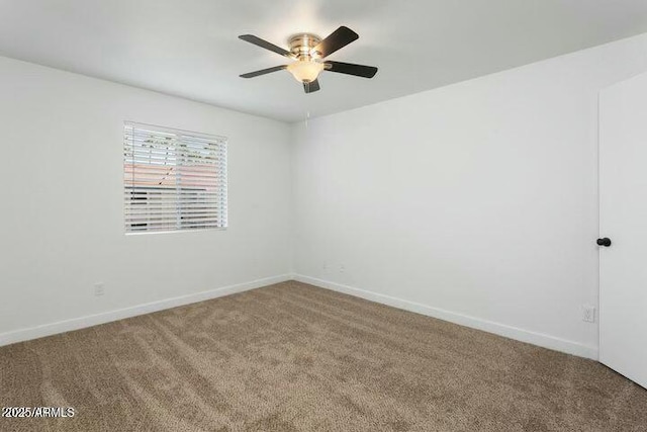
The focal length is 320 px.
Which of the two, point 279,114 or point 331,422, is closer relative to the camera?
point 331,422

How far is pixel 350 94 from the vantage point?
3666 mm

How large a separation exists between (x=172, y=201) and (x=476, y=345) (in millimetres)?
3597

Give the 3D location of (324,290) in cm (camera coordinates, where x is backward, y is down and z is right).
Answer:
(-455, 105, 1)

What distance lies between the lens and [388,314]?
11.9 feet

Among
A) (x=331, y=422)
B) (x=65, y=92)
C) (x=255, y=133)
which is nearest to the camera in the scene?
(x=331, y=422)

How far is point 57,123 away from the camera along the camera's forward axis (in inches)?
119

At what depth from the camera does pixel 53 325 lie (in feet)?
9.89

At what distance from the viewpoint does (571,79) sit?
2.63m

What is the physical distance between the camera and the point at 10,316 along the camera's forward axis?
2820 mm

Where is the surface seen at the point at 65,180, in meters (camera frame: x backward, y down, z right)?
(-3.08, -0.34, -2.47)

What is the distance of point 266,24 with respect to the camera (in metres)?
2.22

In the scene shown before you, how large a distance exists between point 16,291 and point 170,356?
5.11ft

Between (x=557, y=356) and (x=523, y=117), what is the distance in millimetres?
2035

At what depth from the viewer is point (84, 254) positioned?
3201 millimetres

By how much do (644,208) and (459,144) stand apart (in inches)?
60.5

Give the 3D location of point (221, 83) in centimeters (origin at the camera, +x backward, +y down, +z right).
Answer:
(-332, -136, -104)

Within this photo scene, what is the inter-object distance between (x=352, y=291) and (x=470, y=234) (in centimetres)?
175

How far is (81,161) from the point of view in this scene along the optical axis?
3.17 meters

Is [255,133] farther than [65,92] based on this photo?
Yes

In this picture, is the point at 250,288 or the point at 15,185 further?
the point at 250,288

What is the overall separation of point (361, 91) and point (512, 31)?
1.56m

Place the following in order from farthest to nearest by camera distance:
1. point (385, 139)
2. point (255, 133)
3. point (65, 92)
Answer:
point (255, 133)
point (385, 139)
point (65, 92)
